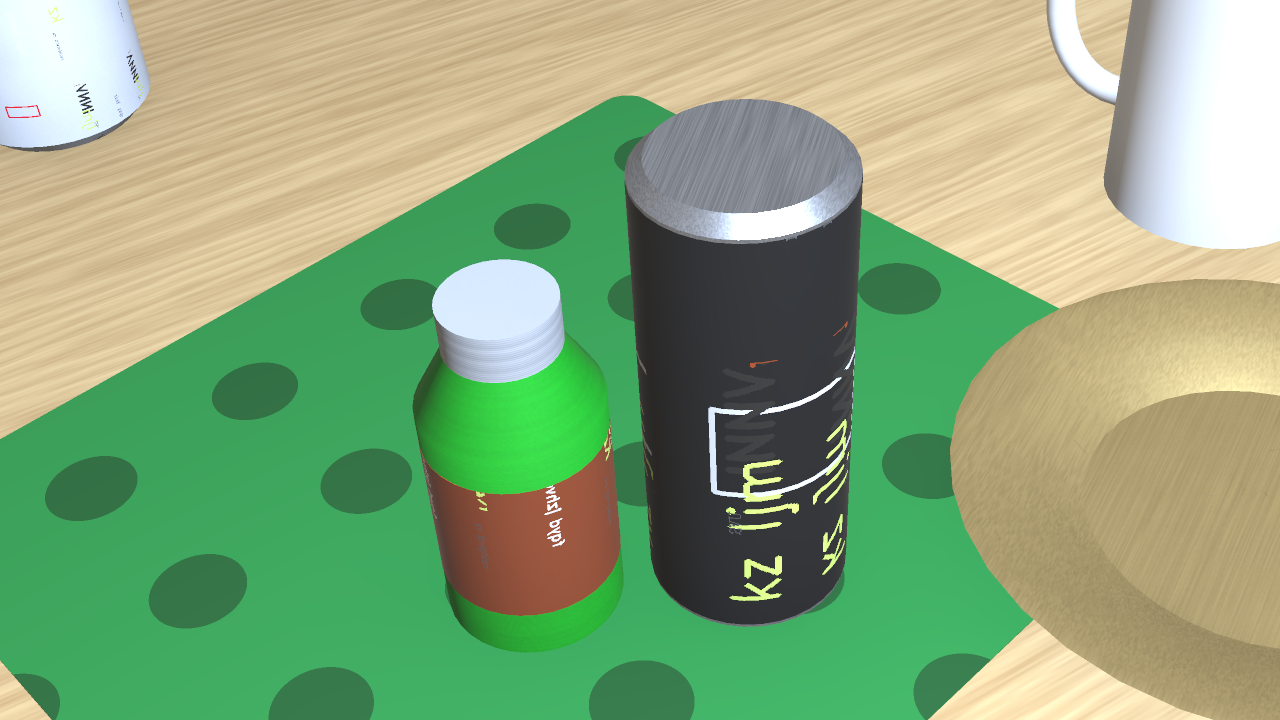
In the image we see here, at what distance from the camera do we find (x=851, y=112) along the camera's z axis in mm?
618

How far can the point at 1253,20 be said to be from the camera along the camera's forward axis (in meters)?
0.489

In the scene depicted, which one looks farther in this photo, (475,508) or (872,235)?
(872,235)

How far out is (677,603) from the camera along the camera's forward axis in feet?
1.426

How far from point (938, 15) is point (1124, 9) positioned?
75 mm

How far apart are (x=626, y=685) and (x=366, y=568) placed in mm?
85

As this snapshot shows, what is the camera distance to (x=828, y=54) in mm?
650

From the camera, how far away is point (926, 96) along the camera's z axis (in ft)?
2.045

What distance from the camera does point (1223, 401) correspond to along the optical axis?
48.2cm

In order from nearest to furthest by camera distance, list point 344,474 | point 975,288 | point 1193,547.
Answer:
point 1193,547, point 344,474, point 975,288

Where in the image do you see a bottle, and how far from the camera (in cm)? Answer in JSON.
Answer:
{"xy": [518, 462], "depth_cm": 38.5}

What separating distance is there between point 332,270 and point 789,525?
222 millimetres

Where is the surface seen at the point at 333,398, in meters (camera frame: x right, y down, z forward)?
(-0.095, 0.012, 0.510)

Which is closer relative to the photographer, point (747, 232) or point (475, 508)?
point (747, 232)

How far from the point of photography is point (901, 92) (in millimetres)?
626

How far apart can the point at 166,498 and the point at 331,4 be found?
294mm

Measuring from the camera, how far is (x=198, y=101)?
648 mm

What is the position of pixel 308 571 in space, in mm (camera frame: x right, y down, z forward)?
(-92, 59, 456)
